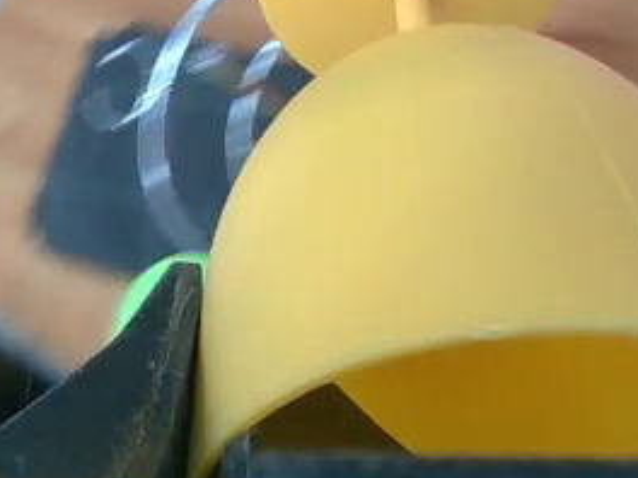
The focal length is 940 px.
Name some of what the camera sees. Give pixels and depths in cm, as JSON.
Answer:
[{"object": "bowl", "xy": [532, 225], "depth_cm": 9.8}]

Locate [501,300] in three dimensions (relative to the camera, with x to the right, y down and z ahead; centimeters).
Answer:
(1.7, 0.6, 9.0)

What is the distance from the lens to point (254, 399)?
93 mm

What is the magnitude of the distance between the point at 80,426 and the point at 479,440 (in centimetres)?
8.6

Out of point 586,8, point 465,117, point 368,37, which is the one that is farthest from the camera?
point 586,8

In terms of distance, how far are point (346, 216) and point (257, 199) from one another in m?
0.021

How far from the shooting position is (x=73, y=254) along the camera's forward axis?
0.753 meters

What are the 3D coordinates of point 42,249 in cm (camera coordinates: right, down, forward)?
(-24.1, 0.9, 80.6)

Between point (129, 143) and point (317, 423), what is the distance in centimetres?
67.7

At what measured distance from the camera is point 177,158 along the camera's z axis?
2.364ft

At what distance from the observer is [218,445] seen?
91mm

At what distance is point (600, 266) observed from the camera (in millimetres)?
94

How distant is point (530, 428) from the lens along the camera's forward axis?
0.512 ft

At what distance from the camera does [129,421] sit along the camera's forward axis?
8.7 cm

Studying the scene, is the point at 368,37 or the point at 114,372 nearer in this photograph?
the point at 114,372

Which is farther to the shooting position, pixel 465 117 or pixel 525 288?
pixel 465 117

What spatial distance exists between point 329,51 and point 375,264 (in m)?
0.144

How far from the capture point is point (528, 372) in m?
0.158
